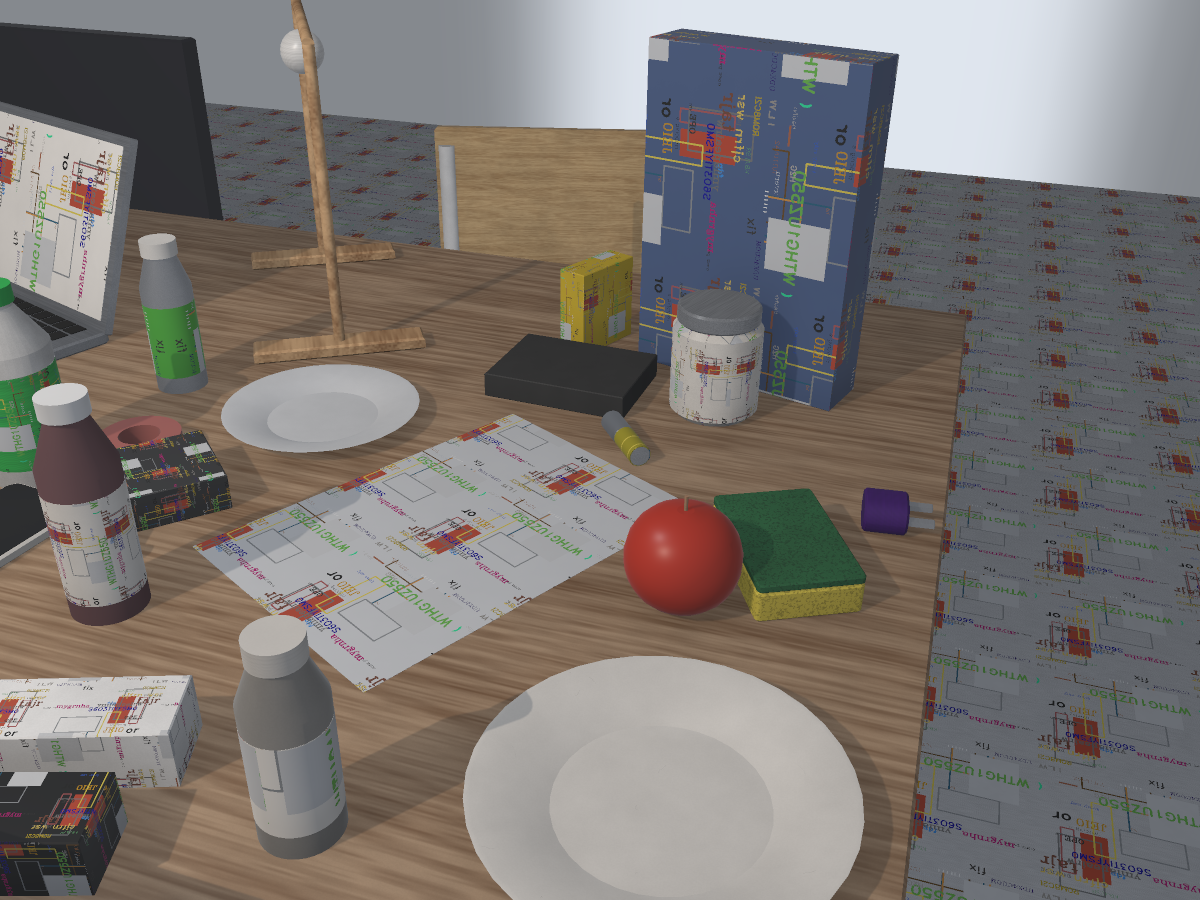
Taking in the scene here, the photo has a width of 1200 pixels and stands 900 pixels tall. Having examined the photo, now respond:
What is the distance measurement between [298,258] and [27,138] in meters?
0.29

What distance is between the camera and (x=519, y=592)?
0.75m

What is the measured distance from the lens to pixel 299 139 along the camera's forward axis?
5.26 metres

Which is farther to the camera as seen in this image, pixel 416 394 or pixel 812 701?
pixel 416 394

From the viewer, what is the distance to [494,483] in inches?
34.30

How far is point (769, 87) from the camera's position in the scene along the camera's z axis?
35.28 inches

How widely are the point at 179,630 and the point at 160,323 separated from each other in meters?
0.36

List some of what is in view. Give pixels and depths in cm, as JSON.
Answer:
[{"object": "battery", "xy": [625, 438], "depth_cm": 90.4}, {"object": "bottle", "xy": [170, 317], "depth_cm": 96.4}]

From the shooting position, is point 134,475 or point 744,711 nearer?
point 744,711

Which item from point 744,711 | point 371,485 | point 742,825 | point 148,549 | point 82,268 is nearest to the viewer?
point 742,825

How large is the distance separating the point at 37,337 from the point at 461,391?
0.34m

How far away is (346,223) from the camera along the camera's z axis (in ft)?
13.72

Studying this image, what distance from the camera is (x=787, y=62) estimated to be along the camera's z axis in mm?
879

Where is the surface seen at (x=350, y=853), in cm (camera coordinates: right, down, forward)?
(-12.4, 20.0, 55.9)

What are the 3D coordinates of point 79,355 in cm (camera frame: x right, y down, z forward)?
(-49.3, -9.0, 106.6)

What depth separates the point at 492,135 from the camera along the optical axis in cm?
195.8

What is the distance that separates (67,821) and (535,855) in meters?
0.22

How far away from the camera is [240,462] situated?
89.4cm
